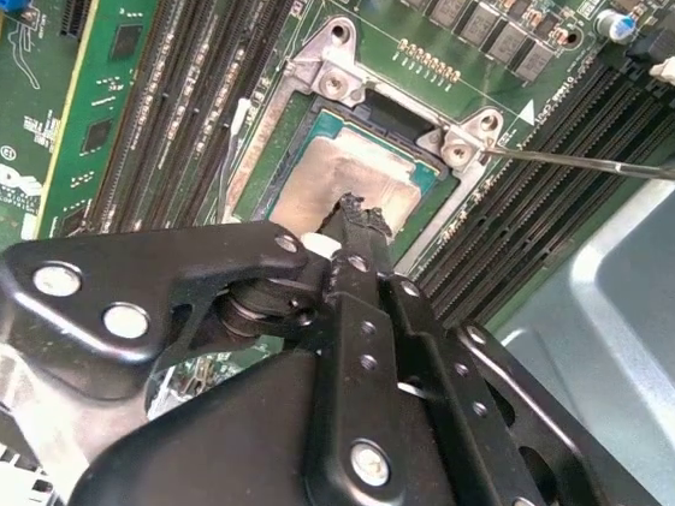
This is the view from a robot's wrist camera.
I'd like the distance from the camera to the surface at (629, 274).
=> About 16.9 cm
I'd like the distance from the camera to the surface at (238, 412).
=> About 6.6 cm
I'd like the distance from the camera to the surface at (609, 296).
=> About 17.1 cm
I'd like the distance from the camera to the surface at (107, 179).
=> About 16.1 cm
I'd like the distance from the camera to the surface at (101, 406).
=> About 6.3 cm
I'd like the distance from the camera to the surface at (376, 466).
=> About 6.2 cm
